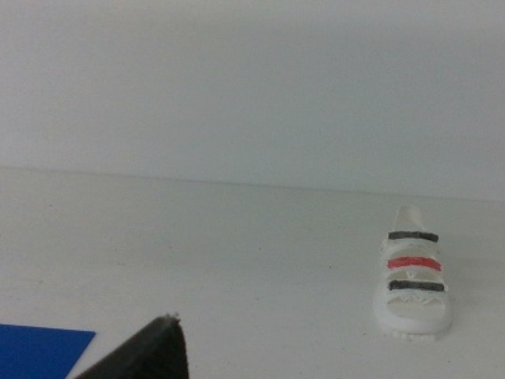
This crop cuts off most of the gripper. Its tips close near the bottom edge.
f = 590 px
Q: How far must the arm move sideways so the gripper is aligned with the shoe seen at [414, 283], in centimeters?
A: right: 5.0
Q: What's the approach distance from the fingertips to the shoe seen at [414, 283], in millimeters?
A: 276
